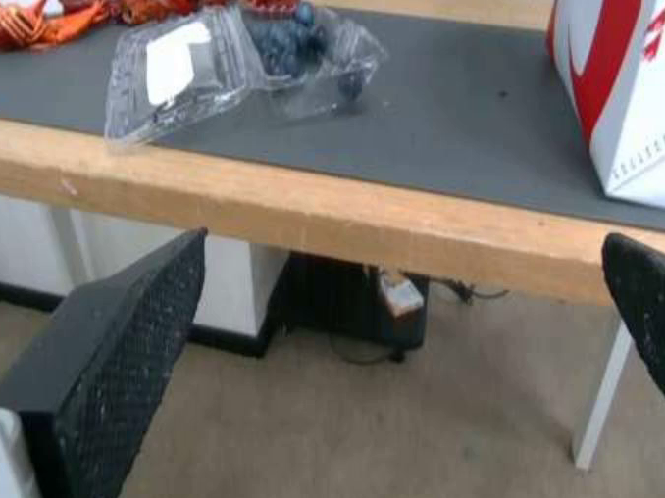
Give me the depth of point 592,432. I need it in inches. Answer: 41.2 inches
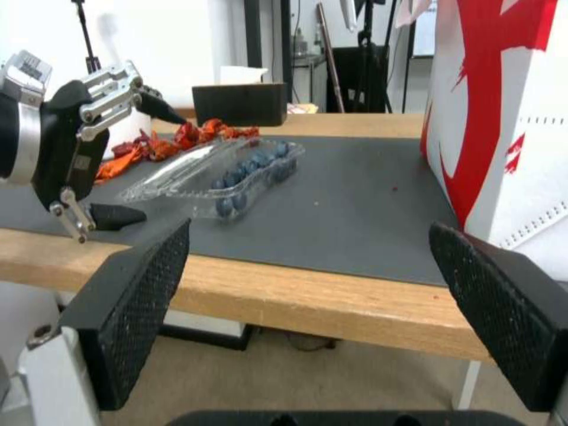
Give me the depth of point 311,120. I need it in inches. Answer: 29.8 inches
